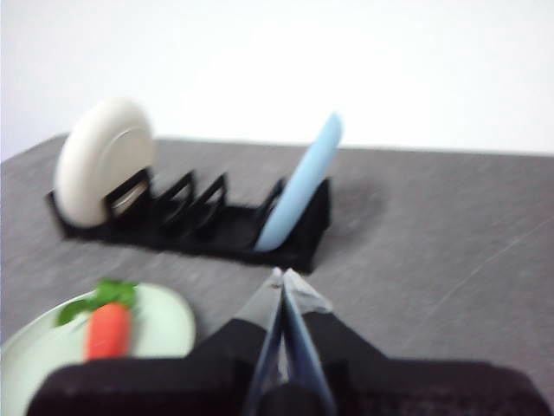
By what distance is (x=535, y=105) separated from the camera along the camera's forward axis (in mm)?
682

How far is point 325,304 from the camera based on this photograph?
0.105 metres

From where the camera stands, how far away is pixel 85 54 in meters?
0.913

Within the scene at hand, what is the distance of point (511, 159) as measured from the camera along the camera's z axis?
706mm

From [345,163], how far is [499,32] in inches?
13.02

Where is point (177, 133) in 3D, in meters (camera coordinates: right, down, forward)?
(-0.257, -0.177, 0.948)

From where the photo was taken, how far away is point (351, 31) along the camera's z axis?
0.718m

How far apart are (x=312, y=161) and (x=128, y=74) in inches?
27.08

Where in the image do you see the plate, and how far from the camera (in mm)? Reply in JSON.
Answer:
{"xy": [165, 325], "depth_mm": 433}

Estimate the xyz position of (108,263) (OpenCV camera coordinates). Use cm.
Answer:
(-24.6, 7.9, 55.0)

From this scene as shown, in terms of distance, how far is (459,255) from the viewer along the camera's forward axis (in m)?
0.498

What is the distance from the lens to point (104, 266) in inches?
21.47

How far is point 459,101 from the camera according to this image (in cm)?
71.9

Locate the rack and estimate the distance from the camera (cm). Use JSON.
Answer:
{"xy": [200, 225], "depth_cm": 56.5}

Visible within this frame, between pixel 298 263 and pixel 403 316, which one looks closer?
pixel 403 316

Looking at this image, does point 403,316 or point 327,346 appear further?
point 403,316

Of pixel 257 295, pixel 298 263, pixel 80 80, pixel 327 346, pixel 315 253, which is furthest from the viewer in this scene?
pixel 80 80

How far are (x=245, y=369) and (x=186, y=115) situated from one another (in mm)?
910
